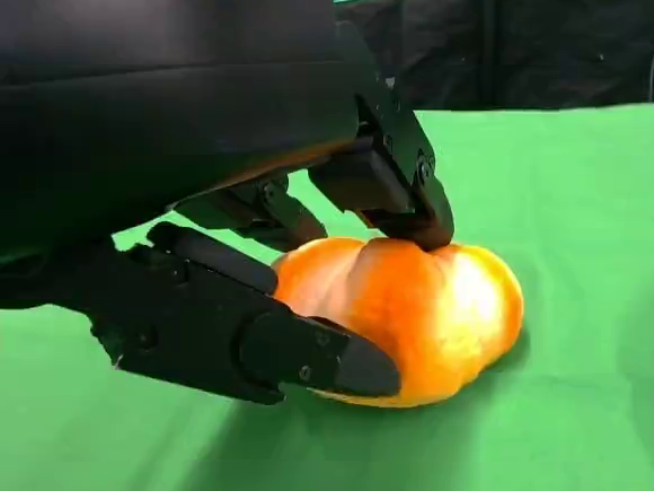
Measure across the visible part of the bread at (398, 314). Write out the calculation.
Real span ≈ 5.3 cm
Endpoints: (395, 408), (401, 241)
Span in pixels = √((401 - 395)² + (408 - 241)²) = 167 px
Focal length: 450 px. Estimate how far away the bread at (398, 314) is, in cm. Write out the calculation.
Depth = focal length × real span / span in pixels = 450 × 5.3 / 167 = 14.3 cm
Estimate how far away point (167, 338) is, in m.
0.082
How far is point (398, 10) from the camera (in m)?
0.691
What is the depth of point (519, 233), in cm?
24.6
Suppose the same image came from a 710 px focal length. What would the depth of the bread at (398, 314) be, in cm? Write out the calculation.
Depth = focal length × real span / span in pixels = 710 × 5.3 / 167 = 22.5 cm
